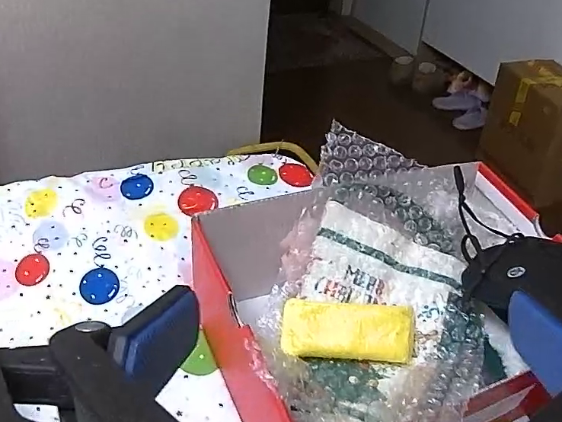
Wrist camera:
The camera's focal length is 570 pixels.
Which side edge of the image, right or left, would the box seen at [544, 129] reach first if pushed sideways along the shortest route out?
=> Right
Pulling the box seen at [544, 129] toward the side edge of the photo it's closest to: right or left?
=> Right
